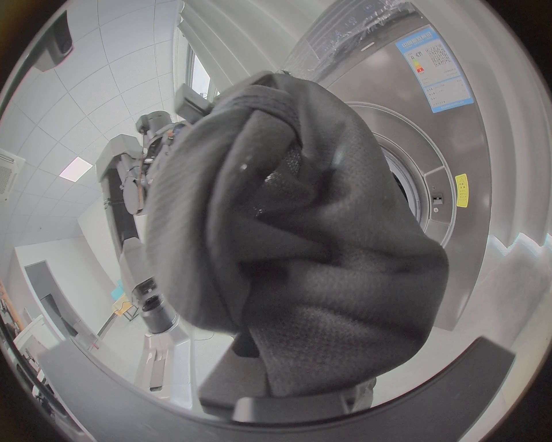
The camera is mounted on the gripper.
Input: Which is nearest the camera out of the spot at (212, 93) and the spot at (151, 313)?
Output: the spot at (151, 313)
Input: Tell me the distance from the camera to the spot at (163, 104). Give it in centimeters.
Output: about 185.0 centimetres
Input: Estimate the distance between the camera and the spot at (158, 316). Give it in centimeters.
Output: about 25.9 centimetres
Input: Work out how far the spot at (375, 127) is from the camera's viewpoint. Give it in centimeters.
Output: about 20.0 centimetres
